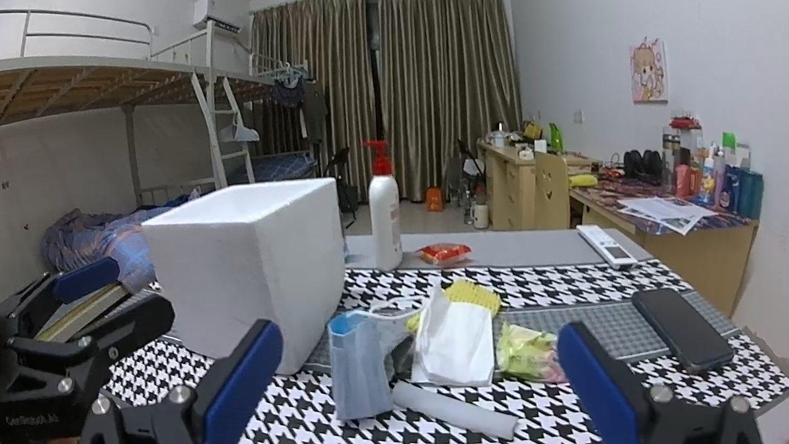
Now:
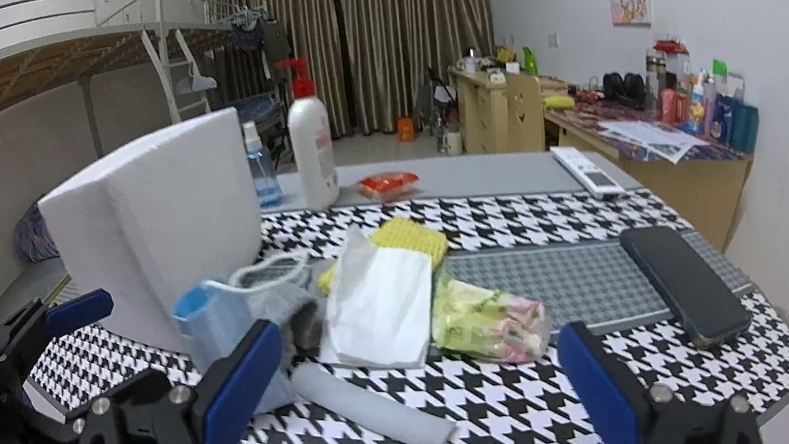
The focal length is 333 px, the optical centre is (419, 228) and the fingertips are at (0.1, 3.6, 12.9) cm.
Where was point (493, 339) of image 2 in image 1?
[541, 364]
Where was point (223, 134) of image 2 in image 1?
[327, 200]
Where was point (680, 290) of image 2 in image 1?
[676, 333]
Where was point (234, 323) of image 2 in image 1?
[370, 343]
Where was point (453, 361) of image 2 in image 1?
[511, 382]
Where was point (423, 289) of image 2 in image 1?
[487, 332]
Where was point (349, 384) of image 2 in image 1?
[438, 395]
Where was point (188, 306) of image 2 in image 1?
[343, 326]
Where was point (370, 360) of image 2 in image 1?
[453, 379]
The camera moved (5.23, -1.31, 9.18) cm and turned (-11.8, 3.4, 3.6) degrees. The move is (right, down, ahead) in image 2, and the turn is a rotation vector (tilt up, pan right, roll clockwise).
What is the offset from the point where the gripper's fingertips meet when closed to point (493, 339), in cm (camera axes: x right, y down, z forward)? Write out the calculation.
In image 1: (541, 364)
Lens distortion: too large to triangulate
Depth by eye ≈ 20.1 cm
Right of the camera ≈ 4.7 cm
Down from the camera ≈ 7.1 cm
From the fingertips = (right, down, depth) − fingertips = (4.7, 7.1, 20.1) − (0.1, 3.6, 12.9) = (4.6, 3.5, 7.2) cm
Would the fingertips close on that exact spot? no
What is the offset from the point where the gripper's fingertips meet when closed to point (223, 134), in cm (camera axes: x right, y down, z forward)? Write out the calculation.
In image 1: (327, 200)
Lens distortion: too large to triangulate
Depth by eye ≈ 25.9 cm
Right of the camera ≈ -18.1 cm
Down from the camera ≈ -8.6 cm
From the fingertips = (right, down, depth) − fingertips = (-18.1, -8.6, 25.9) − (0.1, 3.6, 12.9) = (-18.2, -12.2, 13.0) cm
Would the fingertips close on that exact spot? no
